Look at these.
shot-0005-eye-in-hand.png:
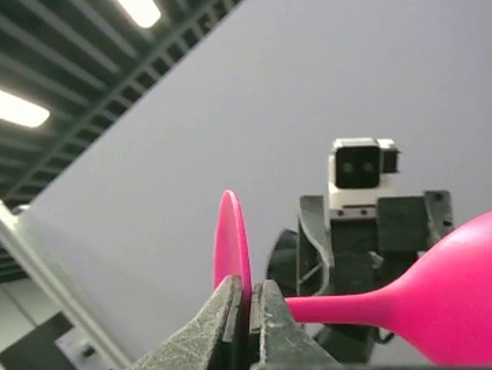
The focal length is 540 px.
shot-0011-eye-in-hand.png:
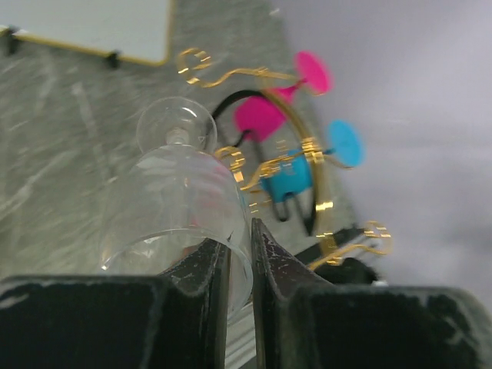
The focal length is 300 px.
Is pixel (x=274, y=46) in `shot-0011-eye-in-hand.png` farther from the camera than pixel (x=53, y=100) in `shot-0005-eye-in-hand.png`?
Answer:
no
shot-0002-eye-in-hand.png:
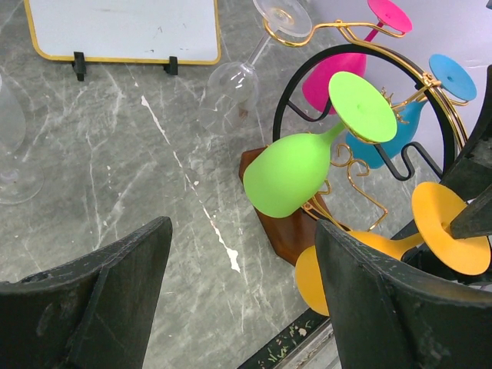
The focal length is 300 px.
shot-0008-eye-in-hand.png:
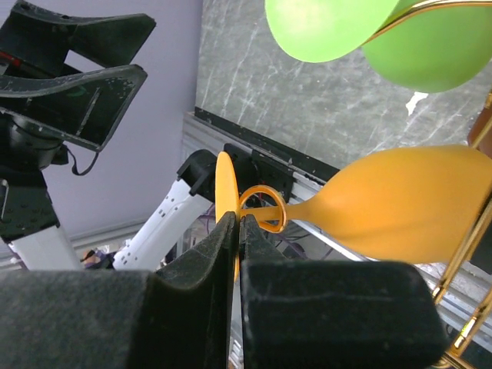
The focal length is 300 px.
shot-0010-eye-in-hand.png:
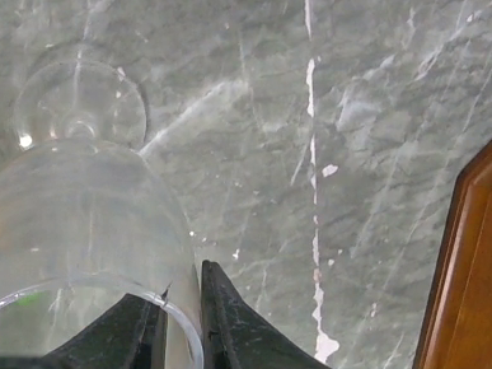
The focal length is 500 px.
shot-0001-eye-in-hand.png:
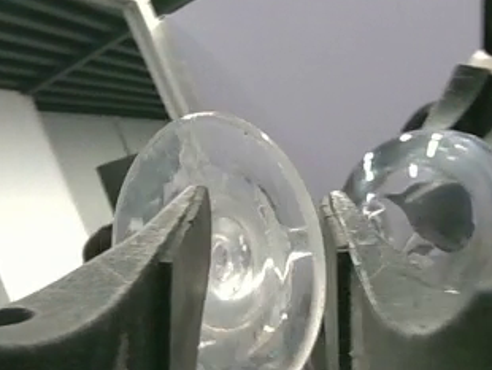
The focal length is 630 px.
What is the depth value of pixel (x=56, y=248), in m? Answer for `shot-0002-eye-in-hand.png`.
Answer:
0.360
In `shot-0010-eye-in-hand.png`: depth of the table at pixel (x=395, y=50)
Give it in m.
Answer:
0.275
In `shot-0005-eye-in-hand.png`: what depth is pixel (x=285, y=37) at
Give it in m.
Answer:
0.888
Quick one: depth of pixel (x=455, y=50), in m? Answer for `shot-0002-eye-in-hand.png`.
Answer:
0.674
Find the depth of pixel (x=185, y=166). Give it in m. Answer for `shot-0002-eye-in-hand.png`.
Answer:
0.478
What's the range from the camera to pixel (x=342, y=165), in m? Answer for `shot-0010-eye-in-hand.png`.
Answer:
0.294
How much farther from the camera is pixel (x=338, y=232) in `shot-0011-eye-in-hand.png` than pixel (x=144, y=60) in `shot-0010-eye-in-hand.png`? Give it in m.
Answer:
0.541
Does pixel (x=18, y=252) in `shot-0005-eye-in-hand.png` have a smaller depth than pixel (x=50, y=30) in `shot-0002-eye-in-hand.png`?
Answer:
no
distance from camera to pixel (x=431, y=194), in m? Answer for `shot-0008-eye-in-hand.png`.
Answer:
0.165
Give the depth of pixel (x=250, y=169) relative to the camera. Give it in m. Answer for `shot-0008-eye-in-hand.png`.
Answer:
0.576
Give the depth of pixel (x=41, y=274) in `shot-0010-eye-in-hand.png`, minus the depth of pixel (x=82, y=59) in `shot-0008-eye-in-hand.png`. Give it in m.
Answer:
-0.484
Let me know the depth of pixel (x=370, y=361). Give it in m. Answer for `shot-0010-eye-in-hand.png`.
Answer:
0.344
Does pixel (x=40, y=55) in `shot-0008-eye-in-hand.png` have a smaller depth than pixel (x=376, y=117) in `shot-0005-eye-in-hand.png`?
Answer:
yes
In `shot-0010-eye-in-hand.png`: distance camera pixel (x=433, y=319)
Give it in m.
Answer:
0.326
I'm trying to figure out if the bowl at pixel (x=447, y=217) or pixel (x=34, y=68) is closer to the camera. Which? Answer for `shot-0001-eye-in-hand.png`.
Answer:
bowl at pixel (x=447, y=217)
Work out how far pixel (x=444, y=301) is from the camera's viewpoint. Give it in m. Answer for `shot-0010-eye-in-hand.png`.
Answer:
0.318
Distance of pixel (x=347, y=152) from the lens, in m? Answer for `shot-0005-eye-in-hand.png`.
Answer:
0.471
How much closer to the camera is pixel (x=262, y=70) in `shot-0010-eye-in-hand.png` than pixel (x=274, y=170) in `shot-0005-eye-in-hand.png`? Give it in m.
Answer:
0.618
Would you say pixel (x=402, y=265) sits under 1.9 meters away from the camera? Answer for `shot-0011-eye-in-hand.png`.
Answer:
yes
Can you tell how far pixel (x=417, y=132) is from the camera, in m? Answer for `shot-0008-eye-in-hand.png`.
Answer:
0.369
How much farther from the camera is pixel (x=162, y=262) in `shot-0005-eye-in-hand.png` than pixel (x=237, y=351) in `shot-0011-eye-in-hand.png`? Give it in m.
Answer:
0.385
